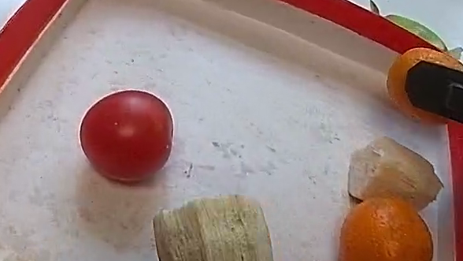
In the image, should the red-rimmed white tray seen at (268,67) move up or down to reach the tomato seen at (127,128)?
down
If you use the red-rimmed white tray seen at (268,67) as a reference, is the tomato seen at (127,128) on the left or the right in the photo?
left
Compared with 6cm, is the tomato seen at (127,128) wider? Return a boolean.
False
